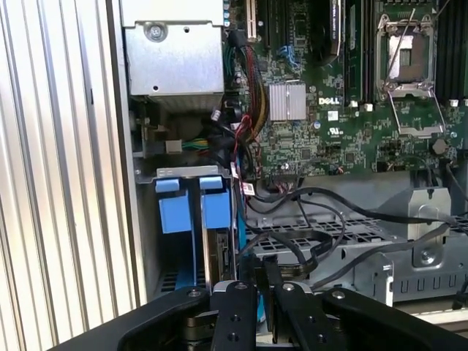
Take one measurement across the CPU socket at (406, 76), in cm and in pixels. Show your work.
True size: about 14.5 cm
Opposite edges: (400, 20), (414, 136)
Apparent size = sqrt((414 - 400)^2 + (136 - 20)^2) = 117 px
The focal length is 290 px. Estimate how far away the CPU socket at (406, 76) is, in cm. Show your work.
Distance from the camera = focal length * true size / apparent size = 290 * 14.5 / 117 = 35.9 cm
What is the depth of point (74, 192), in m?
0.346
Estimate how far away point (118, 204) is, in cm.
35.5
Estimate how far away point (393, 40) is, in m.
0.352
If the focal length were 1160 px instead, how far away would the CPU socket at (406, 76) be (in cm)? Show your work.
Distance from the camera = focal length * true size / apparent size = 1160 * 14.5 / 117 = 143.8 cm
